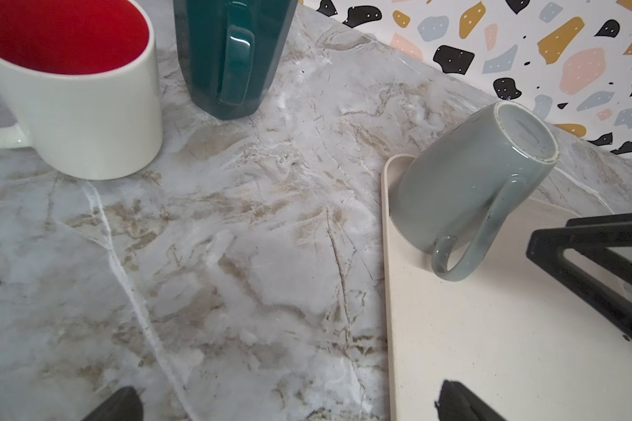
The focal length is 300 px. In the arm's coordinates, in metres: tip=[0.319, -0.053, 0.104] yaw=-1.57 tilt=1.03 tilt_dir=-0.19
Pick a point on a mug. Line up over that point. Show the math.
Mug: at (481, 169)
Spot straight below the gripper: (243, 409)
Offset right in the picture: about 0.132 m
Offset up in the picture: about 0.126 m
Picture right, in the arm's axes = (cos(yaw), sin(yaw)) = (cos(-1.57), sin(-1.57)) = (0.001, -1.000)
Picture up, in the arm's axes = (-sin(yaw), cos(yaw)) = (1.000, 0.001)
Move = offset right * picture right + offset up * picture up = 0.132 * (0.001, -1.000) + 0.126 * (1.000, 0.001) = (0.126, -0.132) m
Target = tip + move = (0.319, -0.053) + (0.126, -0.132) = (0.445, -0.185) m
Distance to move = sqrt(0.126^2 + (-0.132)^2) = 0.182 m
Lined up already (within 0.02 m)? 0.182 >= 0.02, so no
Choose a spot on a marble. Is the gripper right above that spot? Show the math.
Marble: at (191, 281)
Spot straight below the gripper: (243, 409)
Offset right in the picture: about -0.039 m
Offset up in the picture: about 0.068 m
Picture right, in the arm's axes = (cos(yaw), sin(yaw)) = (cos(-1.57), sin(-1.57)) = (0.001, -1.000)
Picture up, in the arm's axes = (-sin(yaw), cos(yaw)) = (1.000, 0.001)
Move = offset right * picture right + offset up * picture up = -0.039 * (0.001, -1.000) + 0.068 * (1.000, 0.001) = (0.068, 0.039) m
Target = tip + move = (0.319, -0.053) + (0.068, 0.039) = (0.387, -0.014) m
Distance to move = sqrt(0.068^2 + 0.039^2) = 0.078 m
Lined up (within 0.02 m)? 0.078 >= 0.02, so no
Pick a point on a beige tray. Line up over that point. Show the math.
Beige tray: at (501, 331)
Spot straight below the gripper: (243, 409)
Offset right in the picture: about 0.207 m
Offset up in the picture: about 0.051 m
Picture right, in the arm's axes = (cos(yaw), sin(yaw)) = (cos(-1.57), sin(-1.57)) = (0.001, -1.000)
Picture up, in the arm's axes = (-sin(yaw), cos(yaw)) = (1.000, 0.001)
Move = offset right * picture right + offset up * picture up = 0.207 * (0.001, -1.000) + 0.051 * (1.000, 0.001) = (0.051, -0.207) m
Target = tip + move = (0.319, -0.053) + (0.051, -0.207) = (0.370, -0.260) m
Distance to move = sqrt(0.051^2 + (-0.207)^2) = 0.213 m
Lined up already (within 0.02 m)? 0.213 >= 0.02, so no
